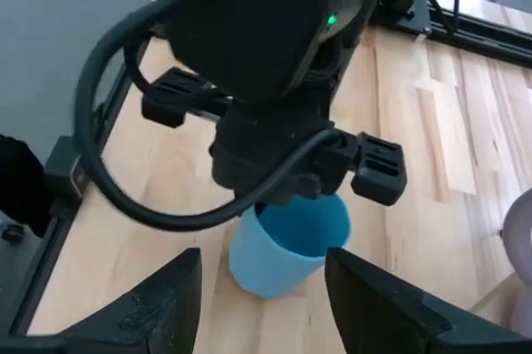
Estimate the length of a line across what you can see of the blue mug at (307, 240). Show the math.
Actual span ≈ 11.1 cm
Endpoints: (230, 260), (350, 230)
Span in the image = √((350 − 230)² + (260 − 230)²) = 124 px
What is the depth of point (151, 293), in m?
0.073
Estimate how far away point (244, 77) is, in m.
0.135
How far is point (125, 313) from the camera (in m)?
0.064
